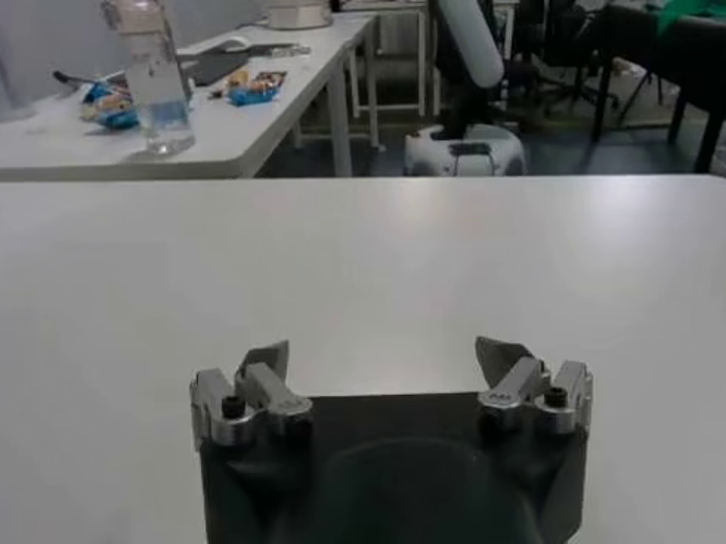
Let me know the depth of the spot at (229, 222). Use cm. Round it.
52 cm
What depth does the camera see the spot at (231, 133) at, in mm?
782 mm
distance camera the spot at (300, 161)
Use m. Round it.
2.91 m
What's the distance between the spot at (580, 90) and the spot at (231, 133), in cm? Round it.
334 cm
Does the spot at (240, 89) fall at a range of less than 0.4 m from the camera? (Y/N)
N
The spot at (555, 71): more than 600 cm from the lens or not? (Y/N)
N
